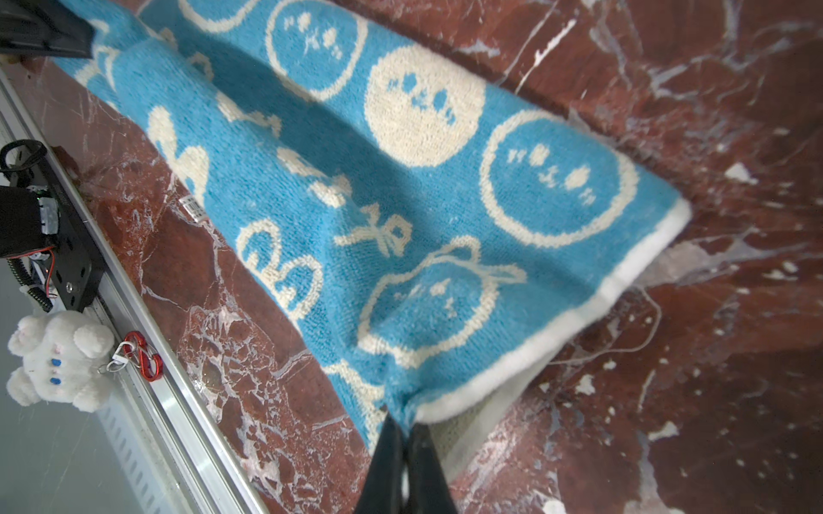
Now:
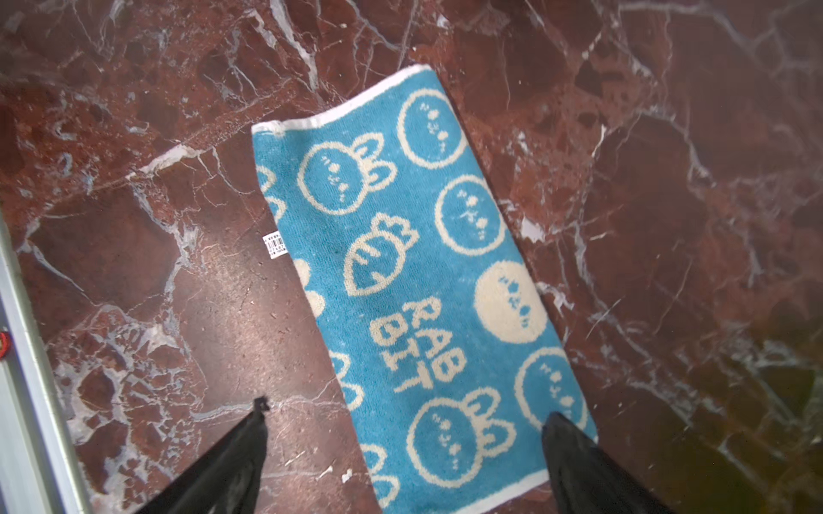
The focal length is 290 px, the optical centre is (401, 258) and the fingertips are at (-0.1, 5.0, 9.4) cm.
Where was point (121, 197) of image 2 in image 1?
[167, 219]
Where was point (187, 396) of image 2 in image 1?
[263, 359]
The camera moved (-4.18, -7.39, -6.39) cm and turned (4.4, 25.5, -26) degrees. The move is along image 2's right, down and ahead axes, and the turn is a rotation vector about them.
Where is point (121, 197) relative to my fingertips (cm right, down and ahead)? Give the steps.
In image 1: (167, 219)
Lens distortion: small
Without the rotation = (167, 219) rotated by (-4.4, -25.5, 26) degrees = (-93, 17)
Disparity in x = -93 - 121 = -214 px
Pixels from centre = -93 - 401 = -494 px
Depth = (focal length · move right - pixels from centre · move ahead) / disparity = (290 · (-4.18) - (-494) · (-6.39)) / (-214) = (-1212.2 - 3156.66) / (-214) = -4368.86 / (-214) = 20.4 cm
Right of the camera ≈ -19.7 cm
Down from the camera ≈ -4.1 cm
Offset = (right, down, depth) - fingertips = (-19.7, -4.1, 20.4) - (-0.1, 5.0, 9.4) = (-19.6, -9.1, 11.0) cm
Would closing now pinch that exact spot? no
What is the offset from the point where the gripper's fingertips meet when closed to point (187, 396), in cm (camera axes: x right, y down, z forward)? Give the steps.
In image 1: (263, 359)
Lens distortion: small
Without the rotation = (263, 359) rotated by (-4.4, -25.5, 26) degrees = (-24, 292)
Disparity in x = -24 - 187 = -211 px
Pixels from centre = -24 - 401 = -425 px
Depth = (focal length · move right - pixels from centre · move ahead) / disparity = (290 · (-4.18) - (-425) · (-6.39)) / (-211) = (-1212.2 - 2715.75) / (-211) = -3927.95 / (-211) = 18.6 cm
Right of the camera ≈ -13.7 cm
Down from the camera ≈ 8.3 cm
Offset = (right, down, depth) - fingertips = (-13.7, 8.3, 18.6) - (-0.1, 5.0, 9.4) = (-13.6, 3.3, 9.2) cm
Would closing now pinch that exact spot? no
